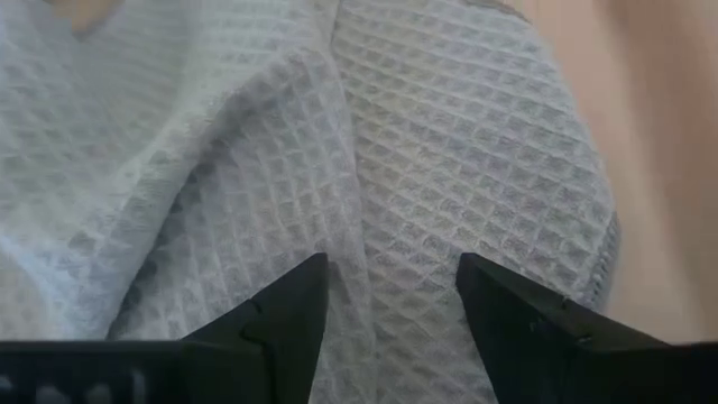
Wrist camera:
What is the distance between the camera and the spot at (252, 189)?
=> Approximately 12 cm.
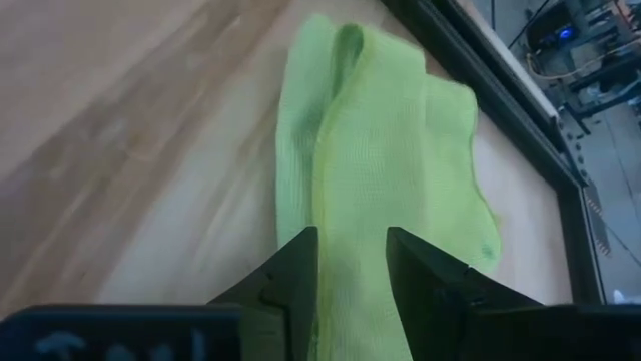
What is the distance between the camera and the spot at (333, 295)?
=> Approximately 12 cm.
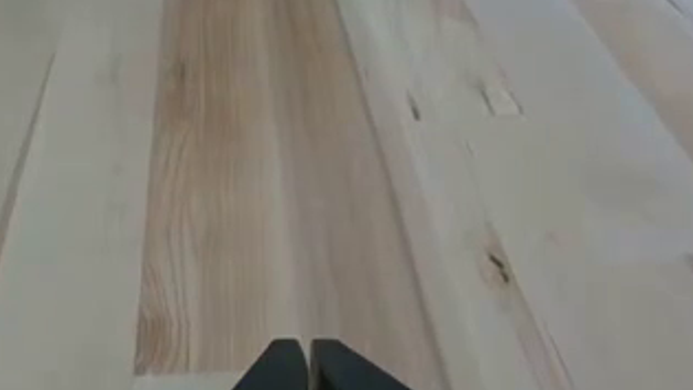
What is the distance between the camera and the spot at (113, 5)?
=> Approximately 32 cm.
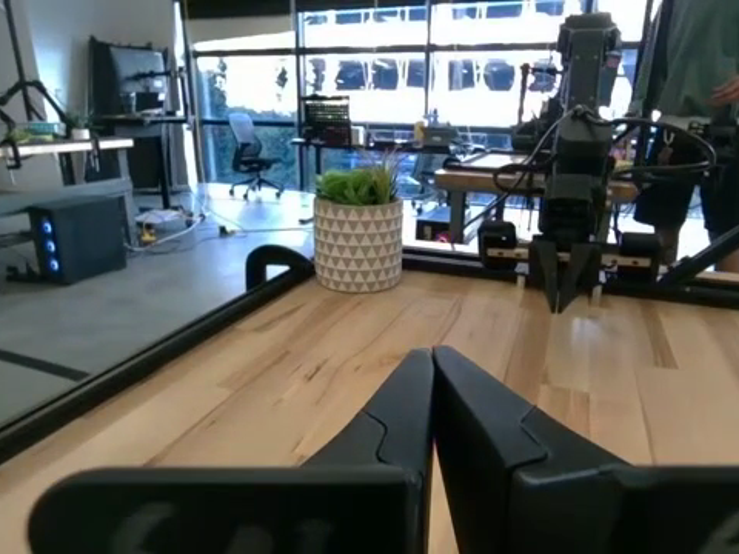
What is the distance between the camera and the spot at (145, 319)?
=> Approximately 270 cm.
